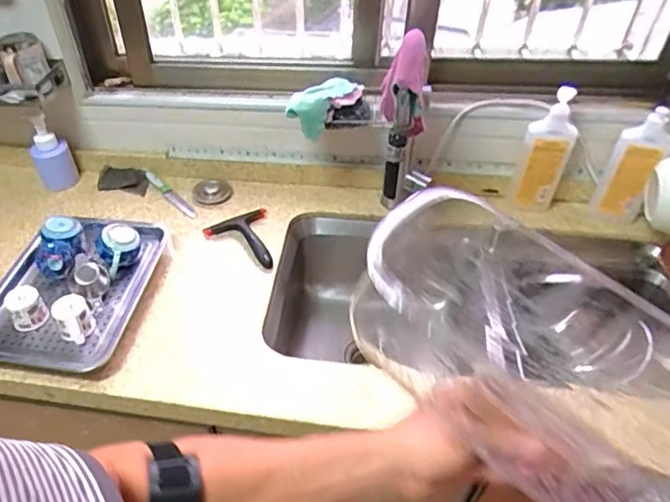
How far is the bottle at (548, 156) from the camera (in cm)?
99.2
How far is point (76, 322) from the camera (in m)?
0.85
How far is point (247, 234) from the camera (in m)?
1.04
